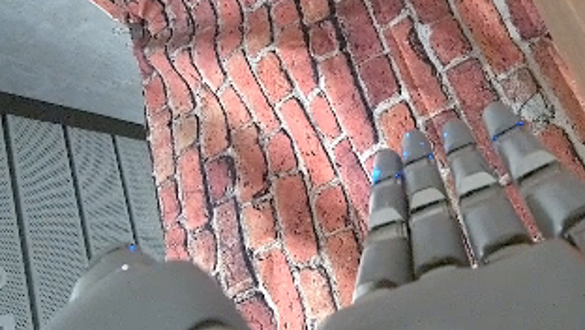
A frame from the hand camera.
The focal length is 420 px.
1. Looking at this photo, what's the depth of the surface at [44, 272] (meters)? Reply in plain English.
The camera is separated from the surface at [44, 272] by 1.453m.
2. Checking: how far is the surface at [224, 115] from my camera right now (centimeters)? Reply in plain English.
The z-distance from the camera to the surface at [224, 115] is 98.9cm.
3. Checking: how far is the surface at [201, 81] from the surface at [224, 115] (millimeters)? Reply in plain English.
The surface at [224, 115] lies at a distance from the surface at [201, 81] of about 94mm.
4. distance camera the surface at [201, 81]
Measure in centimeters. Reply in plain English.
The surface at [201, 81] is at a depth of 101.6cm.
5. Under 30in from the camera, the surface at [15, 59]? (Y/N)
N.
